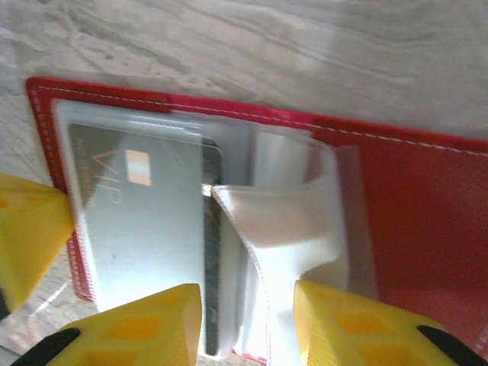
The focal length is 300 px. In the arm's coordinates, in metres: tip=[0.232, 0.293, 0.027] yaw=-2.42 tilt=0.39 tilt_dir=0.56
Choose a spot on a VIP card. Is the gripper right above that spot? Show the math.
VIP card: at (137, 221)
Going straight down, the gripper lands at: (257, 280)
Offset right in the picture ~ -0.040 m
Offset up in the picture ~ 0.018 m
Picture right, in the arm's axes = (cos(yaw), sin(yaw)) = (cos(-2.42), sin(-2.42)) = (-0.751, -0.661)
Picture up, in the arm's axes = (-sin(yaw), cos(yaw)) = (0.661, -0.751)
Move = offset right * picture right + offset up * picture up = -0.040 * (-0.751, -0.661) + 0.018 * (0.661, -0.751) = (0.042, 0.013) m
New position = tip + move = (0.232, 0.293) + (0.042, 0.013) = (0.274, 0.306) m
Length of the move = sqrt(0.042**2 + 0.013**2) = 0.044 m
Lined up (within 0.02 m)? 0.044 >= 0.02, so no
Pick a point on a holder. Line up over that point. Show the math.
Holder: at (427, 206)
Going straight down, the gripper lands at: (257, 280)
Offset right in the picture ~ 0.045 m
Offset up in the picture ~ 0.032 m
Picture right, in the arm's axes = (cos(yaw), sin(yaw)) = (cos(-2.42), sin(-2.42)) = (-0.751, -0.661)
Picture up, in the arm's axes = (-sin(yaw), cos(yaw)) = (0.661, -0.751)
Move = offset right * picture right + offset up * picture up = 0.045 * (-0.751, -0.661) + 0.032 * (0.661, -0.751) = (-0.013, -0.054) m
New position = tip + move = (0.232, 0.293) + (-0.013, -0.054) = (0.219, 0.239) m
Length of the move = sqrt((-0.013)**2 + (-0.054)**2) = 0.056 m
Already lined up (within 0.02 m)? 0.056 >= 0.02, so no
